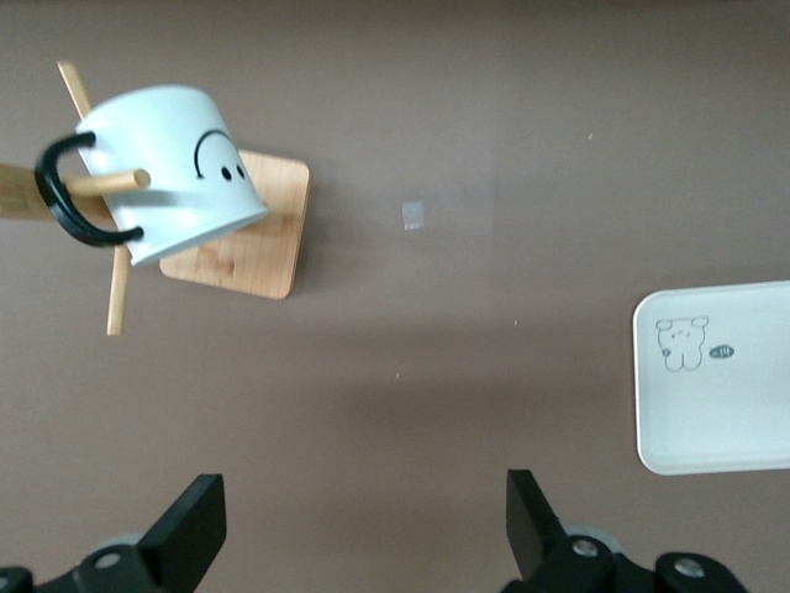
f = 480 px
* **depth to the cup:** 282 millimetres
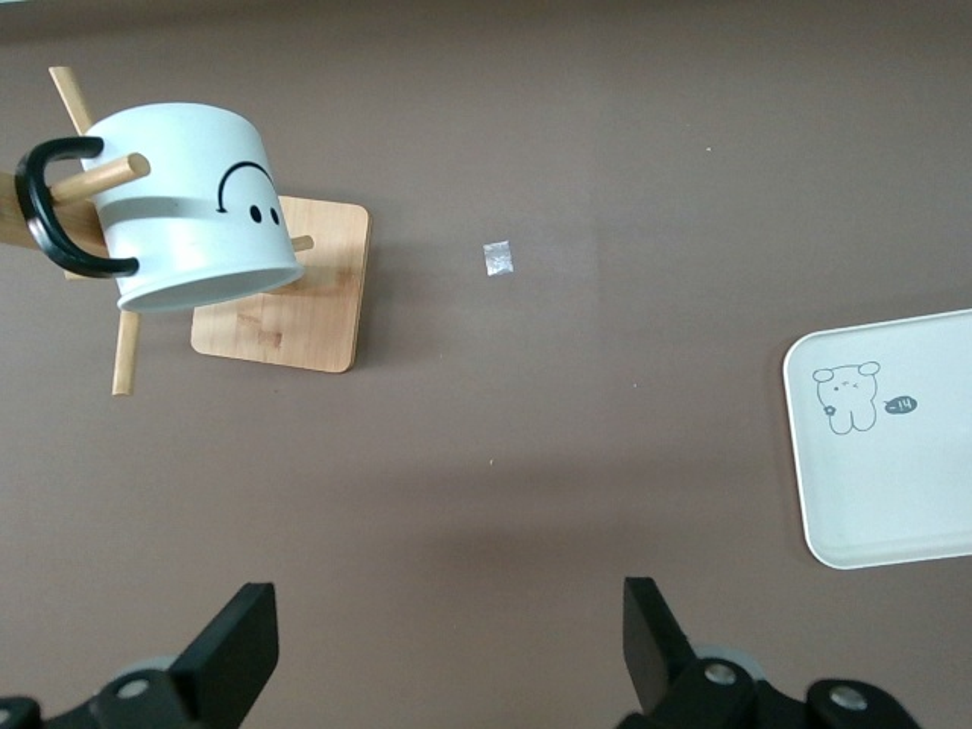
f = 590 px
* **depth to the small pale scrap:** 551 millimetres
